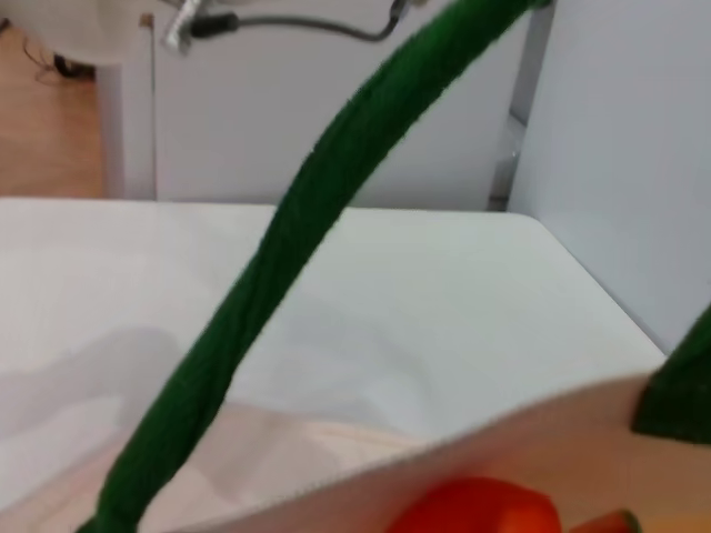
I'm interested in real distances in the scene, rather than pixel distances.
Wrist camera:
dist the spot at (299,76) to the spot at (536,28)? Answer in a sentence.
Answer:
The vector from the spot at (299,76) to the spot at (536,28) has a length of 25.9 cm.
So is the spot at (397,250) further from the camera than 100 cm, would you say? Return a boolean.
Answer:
false
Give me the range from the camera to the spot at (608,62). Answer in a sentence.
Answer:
Seen from the camera, the spot at (608,62) lies at a depth of 62.8 cm.
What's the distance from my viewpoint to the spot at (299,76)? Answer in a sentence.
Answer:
The camera sees the spot at (299,76) at a depth of 68.9 cm.
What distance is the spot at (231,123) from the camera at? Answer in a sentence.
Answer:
The spot at (231,123) has a depth from the camera of 69.7 cm.
